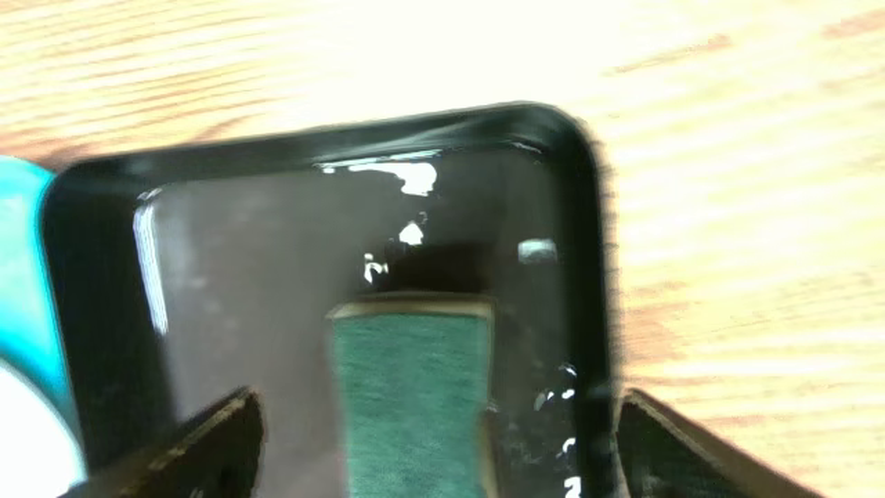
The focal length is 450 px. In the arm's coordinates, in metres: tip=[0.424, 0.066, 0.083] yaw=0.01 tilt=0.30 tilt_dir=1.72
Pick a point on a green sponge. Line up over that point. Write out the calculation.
Green sponge: at (412, 340)
Spot straight below the gripper: (447, 327)
Error right in the picture ~ -0.012 m
Error up in the picture ~ -0.005 m
Picture right, in the arm's axes = (cos(yaw), sin(yaw)) = (cos(0.01), sin(0.01)) = (1.000, 0.010)
Picture up, in the arm's axes = (-sin(yaw), cos(yaw)) = (-0.010, 1.000)
Move = error right * picture right + error up * picture up = -0.012 * (1.000, 0.010) + (-0.005) * (-0.010, 1.000) = (-0.012, -0.005) m
Goal = tip + move = (0.424, 0.066) + (-0.012, -0.005) = (0.412, 0.061) m
Distance to move = sqrt((-0.012)**2 + (-0.005)**2) = 0.013 m
Lined up already (within 0.02 m)? 0.013 < 0.02, so yes
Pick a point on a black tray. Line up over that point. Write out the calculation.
Black tray: at (213, 241)
Spot straight below the gripper: (447, 327)
Error right in the picture ~ -0.098 m
Error up in the picture ~ 0.025 m
Picture right, in the arm's axes = (cos(yaw), sin(yaw)) = (cos(0.01), sin(0.01)) = (1.000, 0.010)
Picture up, in the arm's axes = (-sin(yaw), cos(yaw)) = (-0.010, 1.000)
Move = error right * picture right + error up * picture up = -0.098 * (1.000, 0.010) + 0.025 * (-0.010, 1.000) = (-0.098, 0.024) m
Goal = tip + move = (0.424, 0.066) + (-0.098, 0.024) = (0.326, 0.090) m
Distance to move = sqrt((-0.098)**2 + 0.024**2) = 0.101 m
Lined up already (within 0.02 m)? 0.101 >= 0.02, so no
